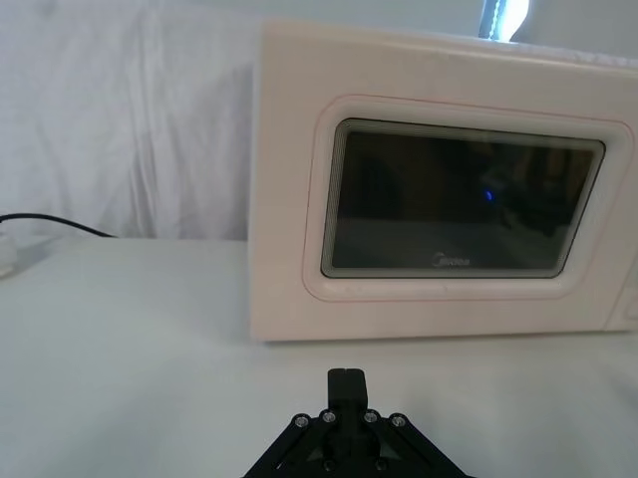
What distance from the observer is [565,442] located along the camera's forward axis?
273 mm

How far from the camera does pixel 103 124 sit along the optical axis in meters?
0.532

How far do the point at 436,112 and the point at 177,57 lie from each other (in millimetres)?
395

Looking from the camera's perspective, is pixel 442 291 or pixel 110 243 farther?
pixel 110 243

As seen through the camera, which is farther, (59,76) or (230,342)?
(59,76)

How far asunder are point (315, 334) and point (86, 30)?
0.477 meters

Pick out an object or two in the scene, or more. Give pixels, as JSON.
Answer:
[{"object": "black cable", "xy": [61, 220]}]

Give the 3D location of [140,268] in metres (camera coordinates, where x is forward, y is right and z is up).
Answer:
(0.455, -0.210, -0.034)

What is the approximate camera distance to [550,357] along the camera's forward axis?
0.363m

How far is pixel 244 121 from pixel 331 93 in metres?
0.335

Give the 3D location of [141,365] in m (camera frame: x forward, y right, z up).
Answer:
(0.306, -0.141, -0.099)

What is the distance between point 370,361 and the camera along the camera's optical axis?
1.095 ft

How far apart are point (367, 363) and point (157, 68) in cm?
46.0

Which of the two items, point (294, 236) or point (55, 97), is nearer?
point (294, 236)

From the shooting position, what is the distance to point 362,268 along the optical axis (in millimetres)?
323

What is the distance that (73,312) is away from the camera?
1.195ft

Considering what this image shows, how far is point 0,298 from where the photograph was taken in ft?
1.224

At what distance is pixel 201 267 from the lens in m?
0.472
